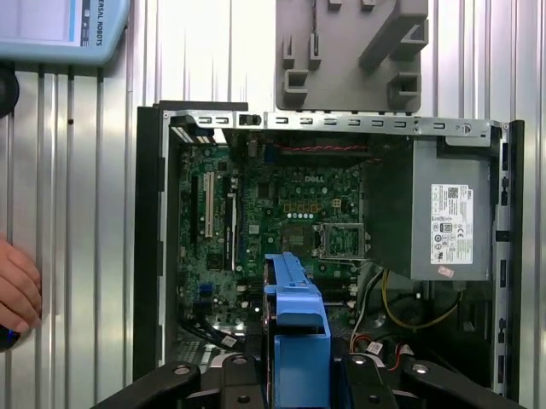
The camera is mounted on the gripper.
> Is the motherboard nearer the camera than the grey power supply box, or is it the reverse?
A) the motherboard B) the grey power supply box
B) the grey power supply box
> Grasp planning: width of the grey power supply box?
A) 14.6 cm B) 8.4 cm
A) 14.6 cm
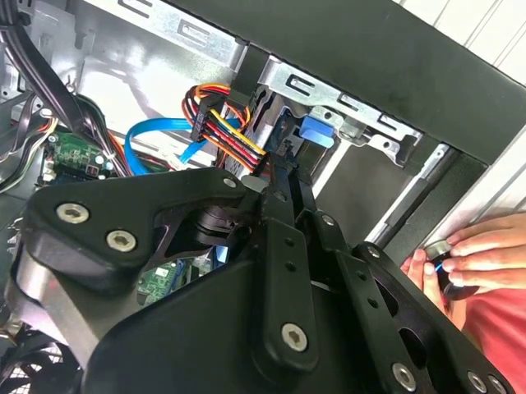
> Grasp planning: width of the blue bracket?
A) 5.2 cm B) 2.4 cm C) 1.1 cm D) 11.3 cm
C) 1.1 cm
